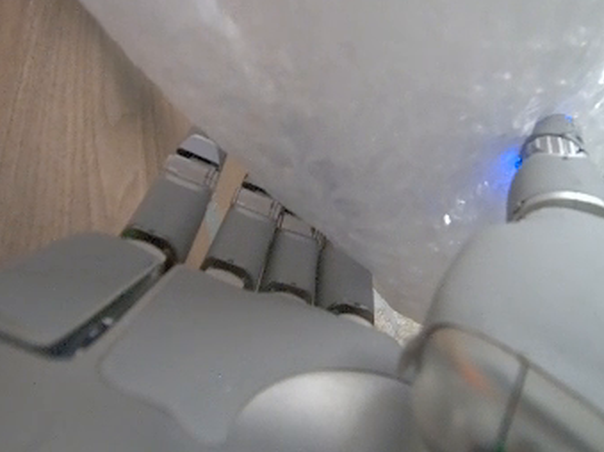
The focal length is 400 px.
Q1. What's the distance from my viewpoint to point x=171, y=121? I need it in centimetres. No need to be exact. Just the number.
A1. 35

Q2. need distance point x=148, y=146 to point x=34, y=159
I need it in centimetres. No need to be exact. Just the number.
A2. 11

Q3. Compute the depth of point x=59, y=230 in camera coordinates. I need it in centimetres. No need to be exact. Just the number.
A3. 18

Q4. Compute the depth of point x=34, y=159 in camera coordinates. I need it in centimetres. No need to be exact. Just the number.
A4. 19

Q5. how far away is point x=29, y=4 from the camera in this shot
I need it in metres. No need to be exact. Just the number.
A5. 0.24

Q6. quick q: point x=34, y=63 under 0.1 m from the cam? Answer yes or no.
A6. no

